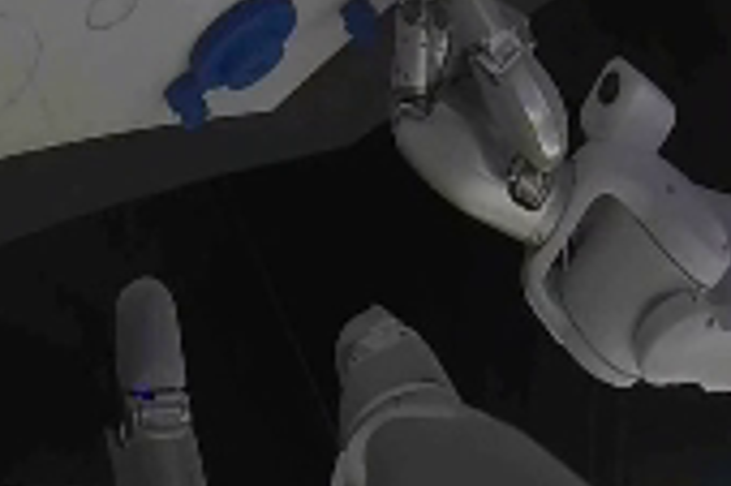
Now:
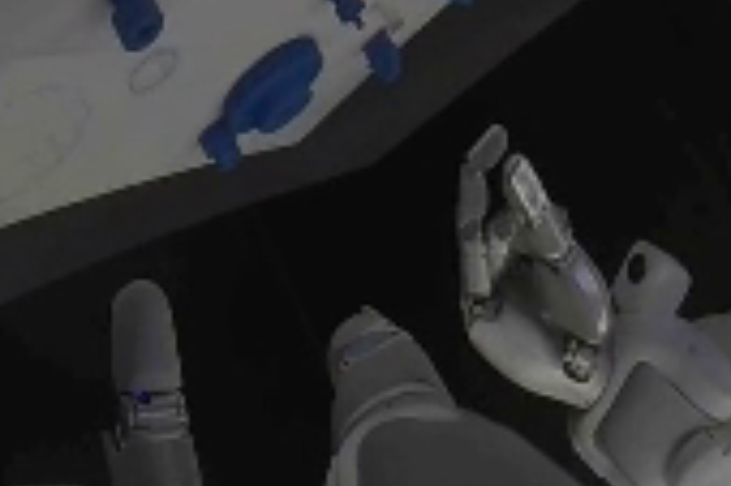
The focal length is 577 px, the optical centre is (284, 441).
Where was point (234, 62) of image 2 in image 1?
[201, 8]
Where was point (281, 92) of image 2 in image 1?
[252, 46]
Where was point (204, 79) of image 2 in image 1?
[168, 23]
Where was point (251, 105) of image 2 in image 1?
[219, 57]
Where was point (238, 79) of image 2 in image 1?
[206, 28]
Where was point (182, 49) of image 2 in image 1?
out of view
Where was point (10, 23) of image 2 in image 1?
out of view
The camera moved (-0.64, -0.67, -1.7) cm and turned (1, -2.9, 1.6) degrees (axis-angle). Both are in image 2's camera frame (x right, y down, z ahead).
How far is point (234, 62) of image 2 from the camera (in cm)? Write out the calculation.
Same point in image 1: (201, 8)
Lens distortion: too large to triangulate
Estimated depth ≈ 25.2 cm
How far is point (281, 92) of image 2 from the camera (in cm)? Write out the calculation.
Same point in image 1: (252, 46)
Lens distortion: too large to triangulate
Estimated depth ≈ 28.0 cm
